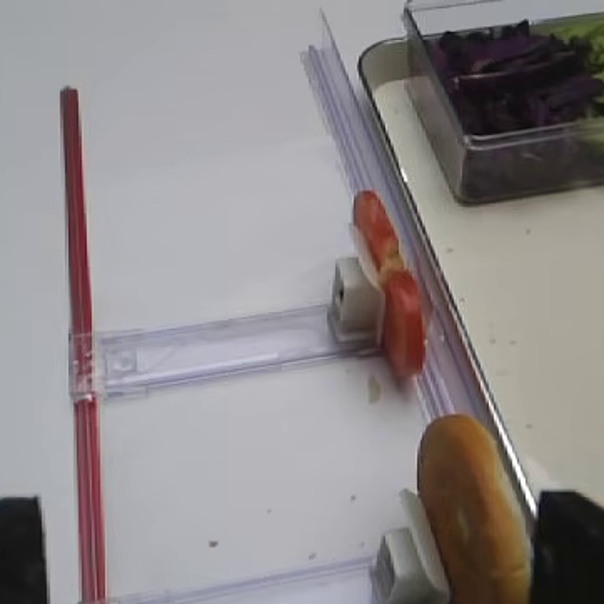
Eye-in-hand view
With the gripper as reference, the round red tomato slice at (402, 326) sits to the right.
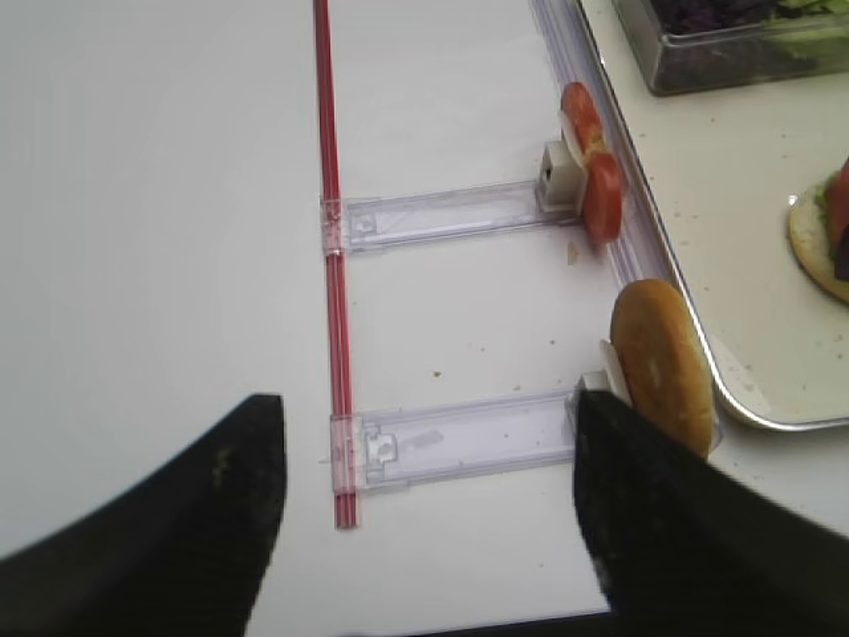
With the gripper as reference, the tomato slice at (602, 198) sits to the right.
